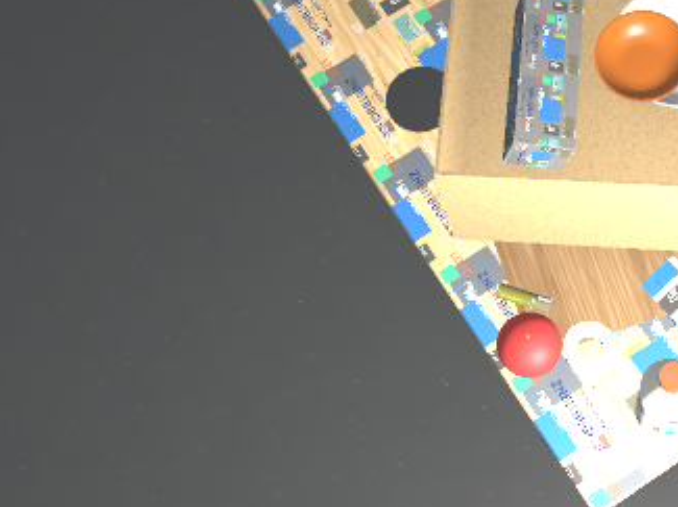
Q: Depth to the bottle @ (666, 397), please. Use m. Number only.
A: 1.21
Q: What distance is there between the surface at (660, 65) and the box @ (543, 78) in m? Number only.
A: 0.15
Q: What's the camera's distance to the box @ (543, 78) in m? Number only.
A: 1.43
Q: Distance of the surface at (522, 455) from the lens in m? Number only.
A: 2.11
Q: How much farther away does the surface at (320, 147) sit than the surface at (660, 65) in m? Number only.
A: 0.91
